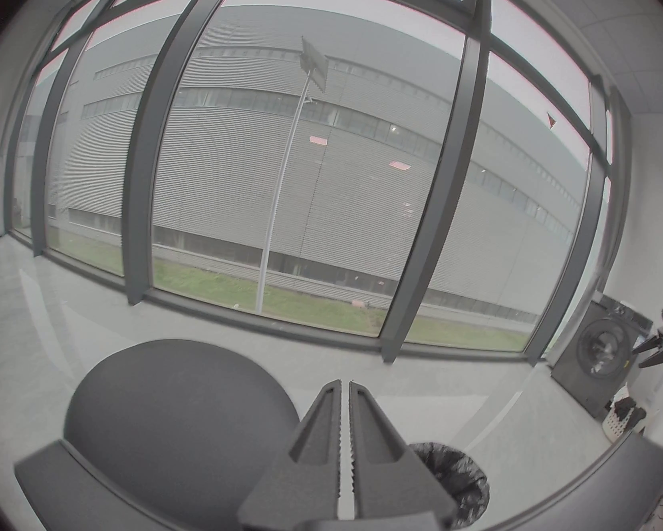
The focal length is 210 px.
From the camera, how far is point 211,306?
1.04 m

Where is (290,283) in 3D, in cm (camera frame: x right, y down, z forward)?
(-21.3, 9.1, 105.4)

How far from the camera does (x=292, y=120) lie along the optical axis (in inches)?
32.04

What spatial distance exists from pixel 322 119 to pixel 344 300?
0.90m

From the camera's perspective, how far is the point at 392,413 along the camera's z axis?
28.22 inches

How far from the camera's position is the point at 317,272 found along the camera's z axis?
104.4 centimetres

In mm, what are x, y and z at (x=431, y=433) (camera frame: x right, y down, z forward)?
(404, 683, 634)

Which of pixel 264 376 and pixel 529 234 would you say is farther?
pixel 529 234

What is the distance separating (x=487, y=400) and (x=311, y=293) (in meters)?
1.16

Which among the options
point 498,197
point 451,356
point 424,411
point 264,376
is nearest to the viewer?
point 264,376

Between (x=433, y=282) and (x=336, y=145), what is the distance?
33.89 inches

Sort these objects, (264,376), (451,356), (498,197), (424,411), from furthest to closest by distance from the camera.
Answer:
(451,356) > (498,197) > (424,411) > (264,376)

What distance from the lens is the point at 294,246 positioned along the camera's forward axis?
99.6 cm

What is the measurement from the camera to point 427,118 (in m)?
0.83

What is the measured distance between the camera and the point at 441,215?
2.728 feet

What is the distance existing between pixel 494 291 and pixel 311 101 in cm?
150.8

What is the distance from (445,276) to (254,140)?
1191 mm

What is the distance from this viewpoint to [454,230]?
38.39 inches

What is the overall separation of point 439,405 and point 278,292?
0.99m

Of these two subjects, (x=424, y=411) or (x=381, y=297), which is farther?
(x=381, y=297)

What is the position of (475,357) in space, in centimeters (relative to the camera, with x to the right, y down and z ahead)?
(102.7, 65.5, 119.9)

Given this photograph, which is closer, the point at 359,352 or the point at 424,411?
the point at 424,411

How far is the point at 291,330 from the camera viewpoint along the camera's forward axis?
1064 millimetres
